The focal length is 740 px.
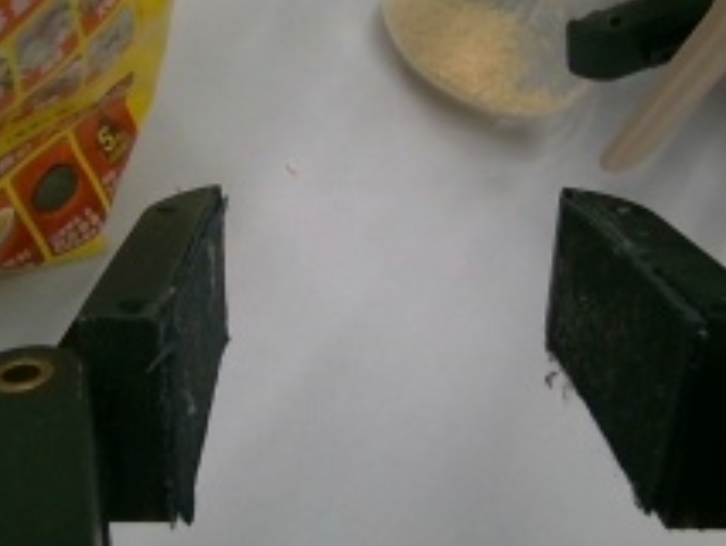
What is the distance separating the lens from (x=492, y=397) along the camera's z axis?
20.8 centimetres

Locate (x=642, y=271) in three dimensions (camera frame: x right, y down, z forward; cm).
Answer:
(3.1, 0.0, 8.4)

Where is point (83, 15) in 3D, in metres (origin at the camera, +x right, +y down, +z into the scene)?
(-0.049, -0.045, 0.125)

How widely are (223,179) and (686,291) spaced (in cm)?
15.2

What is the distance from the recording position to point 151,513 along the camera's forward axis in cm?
7.9

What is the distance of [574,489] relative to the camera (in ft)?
0.674

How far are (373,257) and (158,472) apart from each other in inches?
5.54

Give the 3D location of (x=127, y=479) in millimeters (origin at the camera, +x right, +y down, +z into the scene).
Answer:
(-25, 22, 77)

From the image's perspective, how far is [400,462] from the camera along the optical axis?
0.628 feet

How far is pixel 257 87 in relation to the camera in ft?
0.738

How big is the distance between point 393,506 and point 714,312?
12.7cm

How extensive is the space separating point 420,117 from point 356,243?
0.055 m

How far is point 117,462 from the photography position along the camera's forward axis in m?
0.076

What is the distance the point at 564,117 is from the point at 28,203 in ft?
0.602

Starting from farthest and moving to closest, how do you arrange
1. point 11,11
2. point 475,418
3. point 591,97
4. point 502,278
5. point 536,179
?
point 591,97 → point 536,179 → point 502,278 → point 475,418 → point 11,11

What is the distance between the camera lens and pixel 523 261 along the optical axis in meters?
0.231

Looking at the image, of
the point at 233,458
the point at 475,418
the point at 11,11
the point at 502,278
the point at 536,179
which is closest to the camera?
the point at 11,11

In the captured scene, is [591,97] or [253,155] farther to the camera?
[591,97]

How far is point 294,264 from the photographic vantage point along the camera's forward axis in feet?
0.670

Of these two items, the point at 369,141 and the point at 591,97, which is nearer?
the point at 369,141

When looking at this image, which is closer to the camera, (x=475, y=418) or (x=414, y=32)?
(x=475, y=418)

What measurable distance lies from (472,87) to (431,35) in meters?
0.021

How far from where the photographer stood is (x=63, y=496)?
0.184 feet
